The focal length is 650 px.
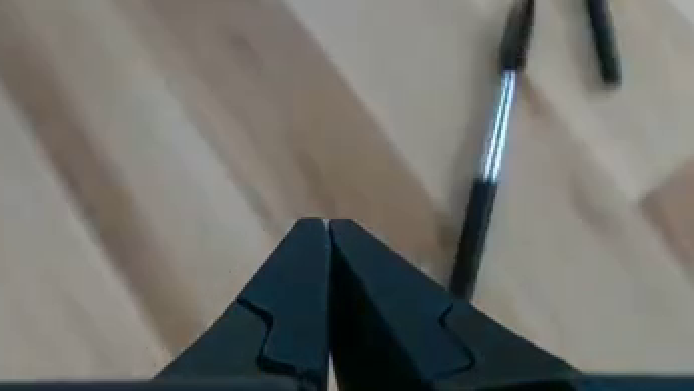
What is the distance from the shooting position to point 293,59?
19.0 cm

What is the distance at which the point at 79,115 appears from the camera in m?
0.190

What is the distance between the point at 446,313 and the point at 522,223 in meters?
0.121

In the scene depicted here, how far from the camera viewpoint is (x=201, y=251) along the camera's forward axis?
189mm

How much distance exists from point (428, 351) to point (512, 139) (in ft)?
0.435

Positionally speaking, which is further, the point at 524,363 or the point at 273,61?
the point at 273,61

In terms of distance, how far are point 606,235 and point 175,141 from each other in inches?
4.89

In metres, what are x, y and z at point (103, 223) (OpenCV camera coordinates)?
(-0.073, 0.008, 0.189)

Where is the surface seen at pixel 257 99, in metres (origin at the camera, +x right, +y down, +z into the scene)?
(-0.027, -0.028, 0.190)

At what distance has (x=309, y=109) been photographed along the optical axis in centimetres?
19.0

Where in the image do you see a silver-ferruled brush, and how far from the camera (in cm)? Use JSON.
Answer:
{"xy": [492, 151], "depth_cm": 19.0}

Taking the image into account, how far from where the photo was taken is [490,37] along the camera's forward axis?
191mm

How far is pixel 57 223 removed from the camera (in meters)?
0.189

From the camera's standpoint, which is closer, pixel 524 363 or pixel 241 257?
pixel 524 363

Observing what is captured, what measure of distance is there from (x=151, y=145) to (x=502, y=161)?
0.102 m

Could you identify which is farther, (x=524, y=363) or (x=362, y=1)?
(x=362, y=1)

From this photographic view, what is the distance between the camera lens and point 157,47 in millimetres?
190

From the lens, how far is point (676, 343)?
18.9 centimetres
